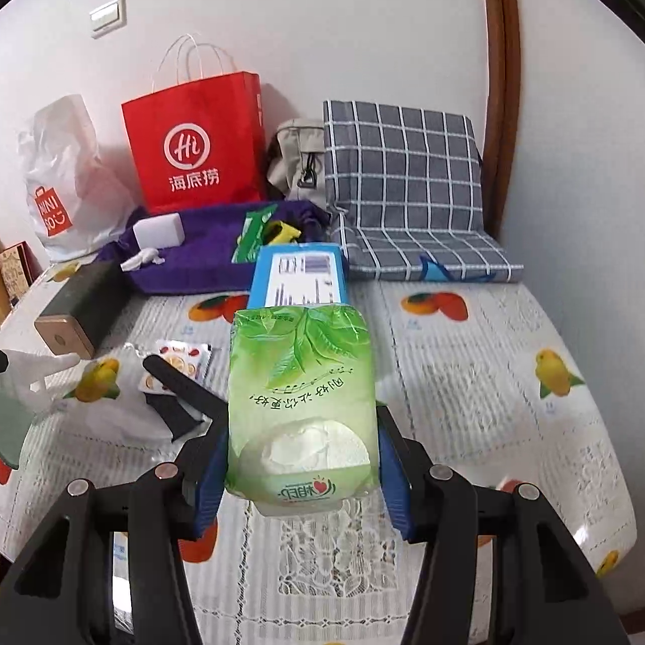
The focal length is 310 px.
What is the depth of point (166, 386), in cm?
26.2
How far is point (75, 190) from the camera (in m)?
0.38
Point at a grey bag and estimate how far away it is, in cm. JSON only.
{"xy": [296, 174], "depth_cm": 48.7}
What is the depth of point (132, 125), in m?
0.39
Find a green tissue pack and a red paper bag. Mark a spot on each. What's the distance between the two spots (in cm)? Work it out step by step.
Green tissue pack: at (301, 389), depth ≈ 10.7 cm
Red paper bag: at (195, 137), depth ≈ 42.0 cm
Offset across the image ≈ 39.0 cm
Depth offset = 42.0 - 10.7 = 31.3 cm
Straight-line distance = sqrt(offset across the image^2 + depth offset^2) = sqrt(39.0^2 + 31.3^2) = 50.0 cm
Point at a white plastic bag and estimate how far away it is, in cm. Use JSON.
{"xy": [78, 203], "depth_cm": 40.4}
